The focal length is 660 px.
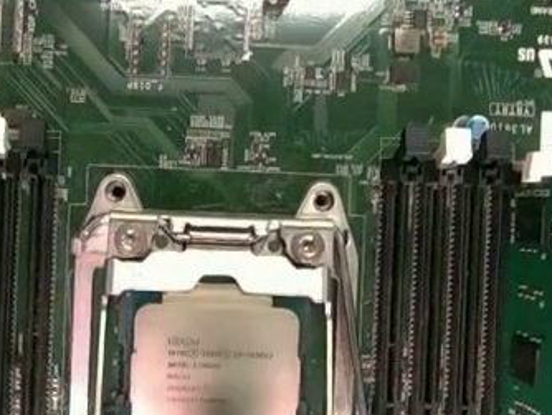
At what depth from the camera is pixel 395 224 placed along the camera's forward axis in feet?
0.597

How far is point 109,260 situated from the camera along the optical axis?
0.167m

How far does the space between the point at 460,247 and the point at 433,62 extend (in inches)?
2.01

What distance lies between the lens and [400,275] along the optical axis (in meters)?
0.182

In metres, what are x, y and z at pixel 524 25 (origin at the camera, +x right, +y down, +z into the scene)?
(0.068, -0.050, 0.191)

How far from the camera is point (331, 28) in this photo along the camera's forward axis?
183 millimetres

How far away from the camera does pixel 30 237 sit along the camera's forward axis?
0.167 metres

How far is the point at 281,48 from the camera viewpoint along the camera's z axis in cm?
18.1

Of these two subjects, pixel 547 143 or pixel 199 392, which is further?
pixel 547 143

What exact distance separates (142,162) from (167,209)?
0.047 ft

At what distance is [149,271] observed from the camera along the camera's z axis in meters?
0.168

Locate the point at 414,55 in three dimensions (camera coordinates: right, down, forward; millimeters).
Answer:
(37, -42, 185)

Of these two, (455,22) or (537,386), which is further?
(455,22)

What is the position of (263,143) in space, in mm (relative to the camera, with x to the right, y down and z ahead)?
(-4, -18, 180)

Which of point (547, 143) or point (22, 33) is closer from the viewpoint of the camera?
point (22, 33)

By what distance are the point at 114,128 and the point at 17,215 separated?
3.5 cm

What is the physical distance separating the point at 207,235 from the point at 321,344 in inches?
1.67

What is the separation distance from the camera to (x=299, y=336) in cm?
17.6

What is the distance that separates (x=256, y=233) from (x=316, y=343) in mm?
33

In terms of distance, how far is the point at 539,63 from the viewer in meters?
0.192

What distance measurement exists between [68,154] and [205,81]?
0.138 feet
